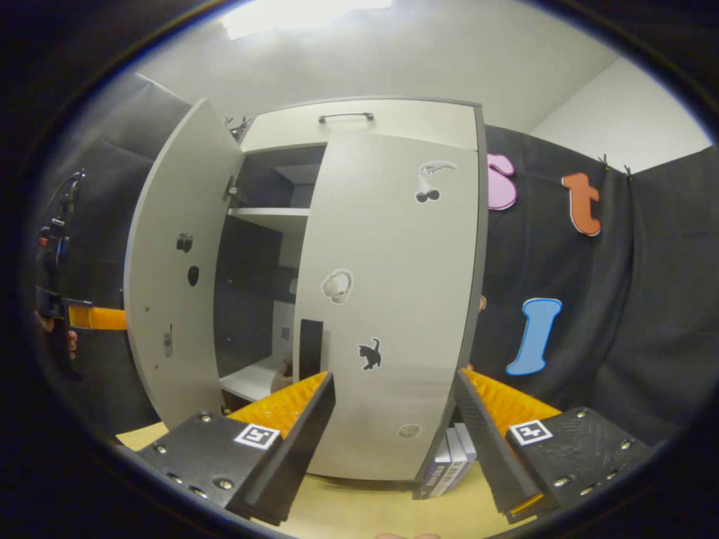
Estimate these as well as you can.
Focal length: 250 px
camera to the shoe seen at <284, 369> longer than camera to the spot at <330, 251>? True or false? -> true
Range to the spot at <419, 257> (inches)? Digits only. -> 13.4
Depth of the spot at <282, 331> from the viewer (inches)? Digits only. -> 27.4
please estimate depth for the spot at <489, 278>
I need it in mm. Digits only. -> 601
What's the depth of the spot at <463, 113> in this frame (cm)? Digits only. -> 34.5
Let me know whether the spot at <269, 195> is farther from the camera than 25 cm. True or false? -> true
